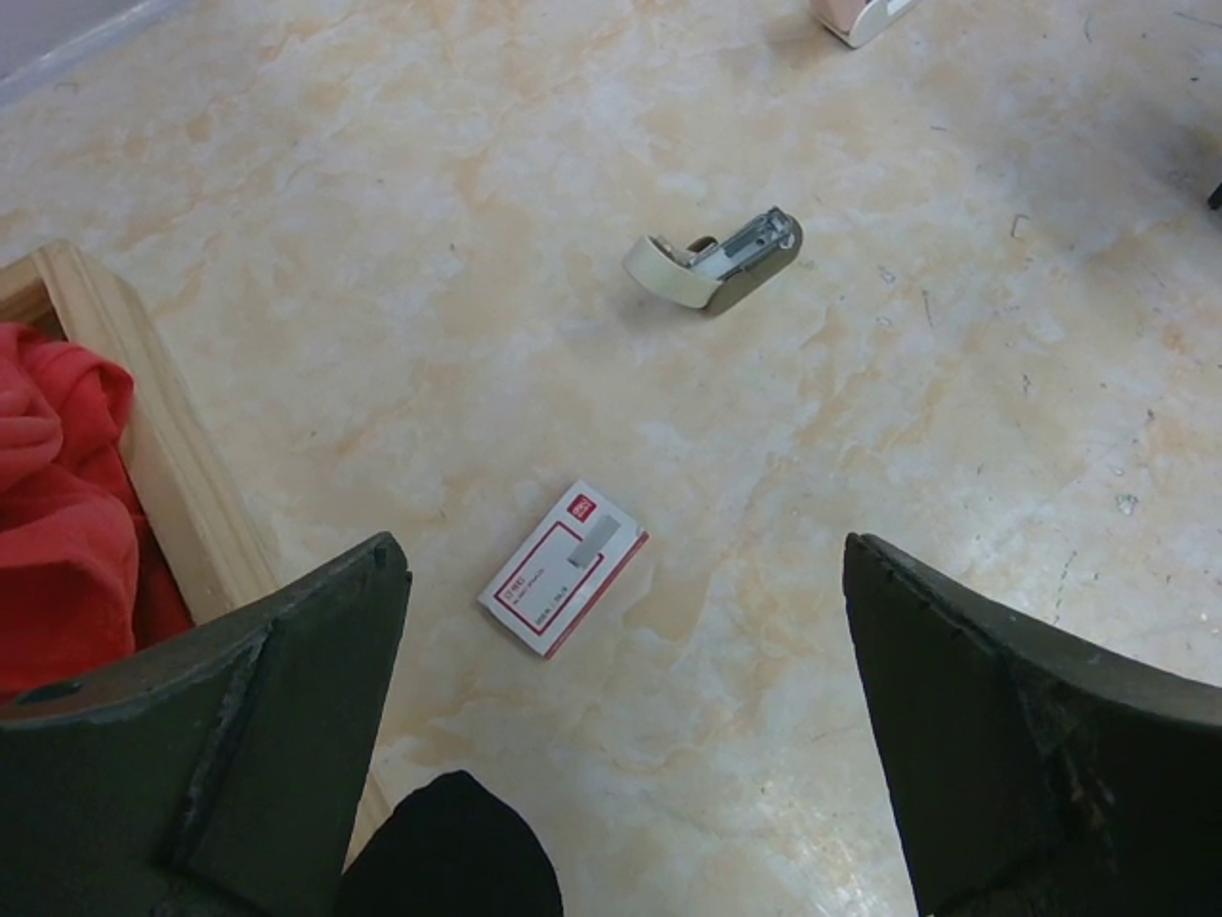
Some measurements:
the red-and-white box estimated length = 6.7 cm
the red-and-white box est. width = 3.9 cm
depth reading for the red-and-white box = 31.8 cm
